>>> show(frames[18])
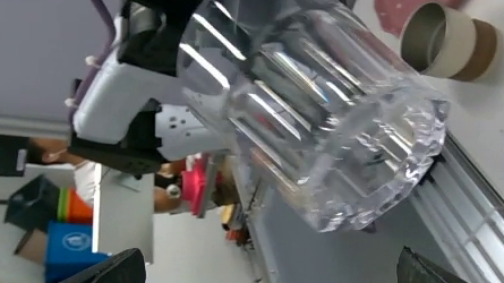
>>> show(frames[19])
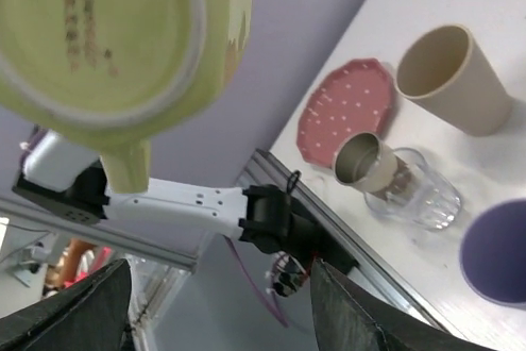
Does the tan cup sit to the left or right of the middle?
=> right
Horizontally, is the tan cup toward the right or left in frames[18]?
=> right
